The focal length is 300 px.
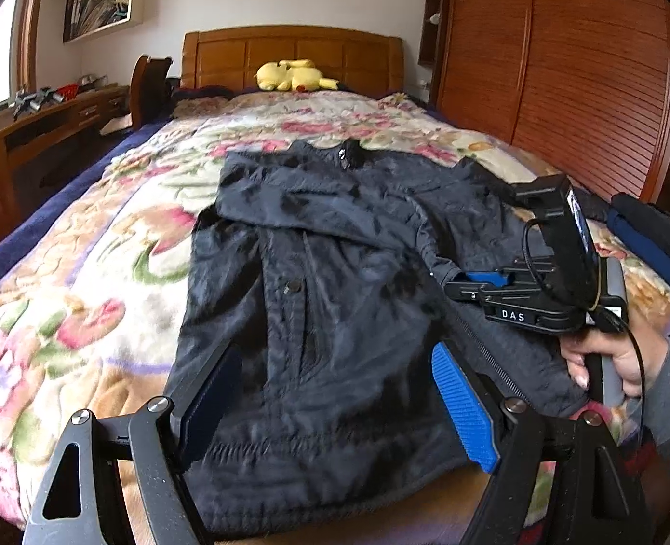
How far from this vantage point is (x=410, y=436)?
0.473 ft

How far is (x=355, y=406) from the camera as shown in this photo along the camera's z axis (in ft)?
0.506

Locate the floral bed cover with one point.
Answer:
[78,283]

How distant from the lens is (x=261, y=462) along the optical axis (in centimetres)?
11.8

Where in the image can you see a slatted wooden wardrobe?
[584,90]

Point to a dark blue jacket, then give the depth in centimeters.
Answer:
(343, 283), 27.9 centimeters

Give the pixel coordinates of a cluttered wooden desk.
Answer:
(30, 128)

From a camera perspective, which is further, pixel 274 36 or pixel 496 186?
pixel 274 36

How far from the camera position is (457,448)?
0.137 meters

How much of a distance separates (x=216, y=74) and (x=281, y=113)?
2.212ft

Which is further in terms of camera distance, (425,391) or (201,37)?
(201,37)

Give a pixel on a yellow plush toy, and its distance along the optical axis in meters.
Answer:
(295, 76), 1.388 meters

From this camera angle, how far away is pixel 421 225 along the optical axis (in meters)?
0.375

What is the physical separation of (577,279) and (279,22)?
6.671 feet

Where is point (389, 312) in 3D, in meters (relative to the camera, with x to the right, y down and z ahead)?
(0.044, 0.032, 0.235)

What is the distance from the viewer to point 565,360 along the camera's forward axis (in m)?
0.198

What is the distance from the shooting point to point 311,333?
217 millimetres

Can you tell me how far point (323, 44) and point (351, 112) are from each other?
704 millimetres

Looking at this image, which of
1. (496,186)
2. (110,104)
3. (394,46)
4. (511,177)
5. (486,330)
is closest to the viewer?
(486,330)

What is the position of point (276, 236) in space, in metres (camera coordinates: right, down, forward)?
(-0.068, -0.042, 0.342)

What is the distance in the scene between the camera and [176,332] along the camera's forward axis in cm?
23.1

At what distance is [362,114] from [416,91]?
92.7cm

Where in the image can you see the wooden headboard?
[295,48]
